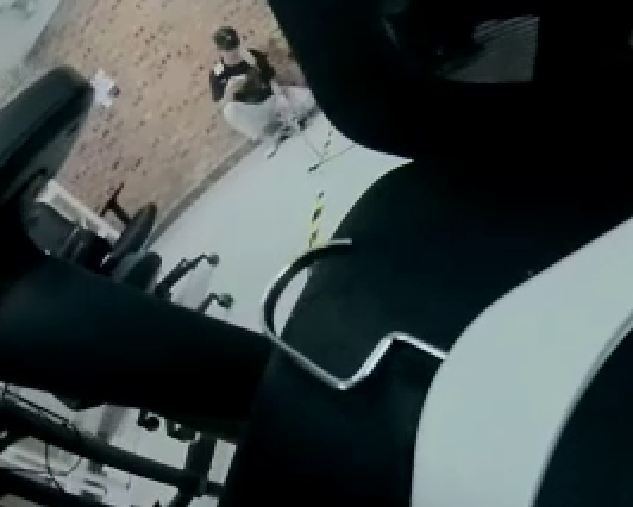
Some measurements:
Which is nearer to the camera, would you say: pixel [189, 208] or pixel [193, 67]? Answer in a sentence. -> Weighing pixel [189, 208] against pixel [193, 67] for camera distance, the nearer is pixel [193, 67].
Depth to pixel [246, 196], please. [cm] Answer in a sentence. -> Seen from the camera, pixel [246, 196] lies at a depth of 277 cm.
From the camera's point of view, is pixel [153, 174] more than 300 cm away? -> yes
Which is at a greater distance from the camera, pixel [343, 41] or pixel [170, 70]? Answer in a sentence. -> Of pixel [343, 41] and pixel [170, 70], the camera is farther from pixel [170, 70].
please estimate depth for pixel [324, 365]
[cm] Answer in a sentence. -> Pixel [324, 365] lies at roughly 18 cm from the camera.
